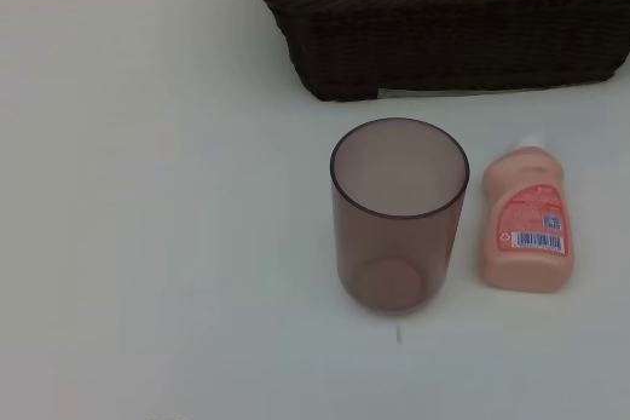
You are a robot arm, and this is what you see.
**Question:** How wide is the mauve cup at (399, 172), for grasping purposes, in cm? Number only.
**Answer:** 6.2

